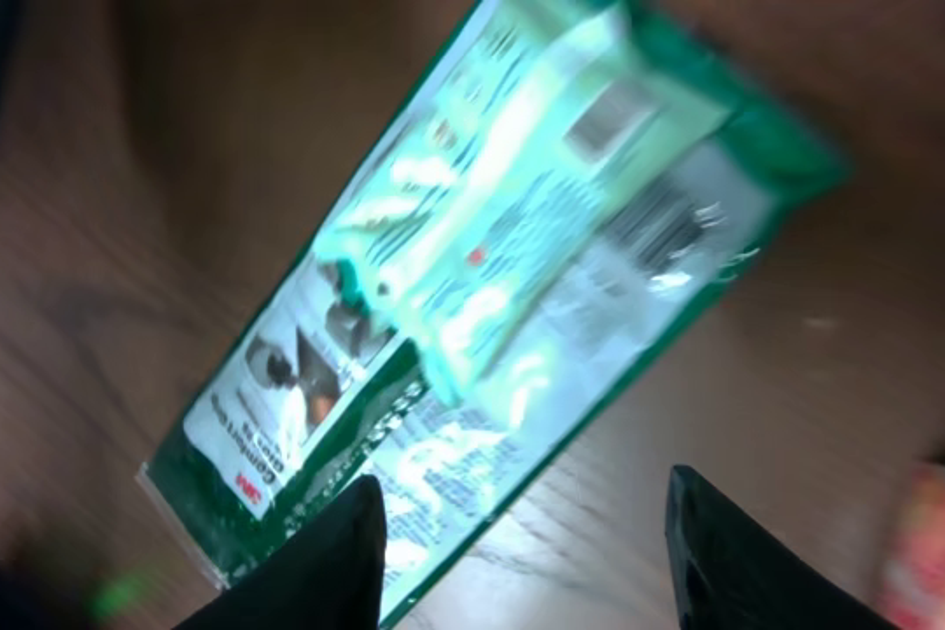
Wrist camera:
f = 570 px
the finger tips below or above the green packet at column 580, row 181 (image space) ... below
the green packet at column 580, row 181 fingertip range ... 0.11 meters
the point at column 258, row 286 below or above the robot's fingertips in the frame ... above
